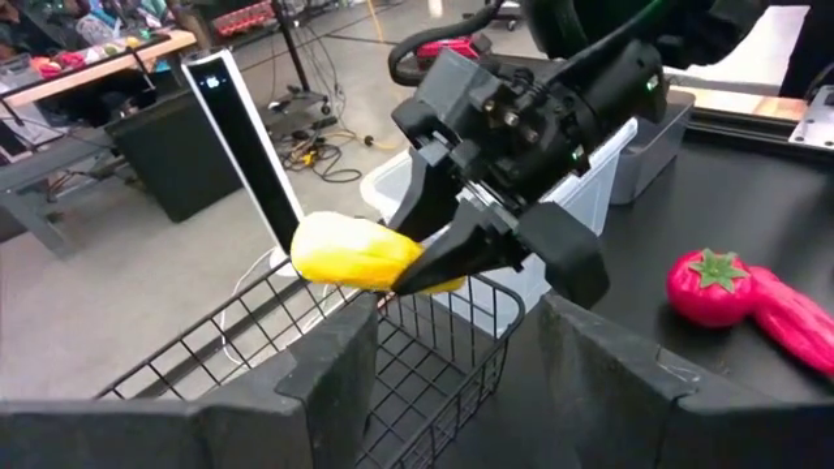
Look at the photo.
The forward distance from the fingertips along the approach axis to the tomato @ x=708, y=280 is 9.4 inches.
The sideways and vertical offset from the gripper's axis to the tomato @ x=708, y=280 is 9.6 inches right and 4.2 inches down.
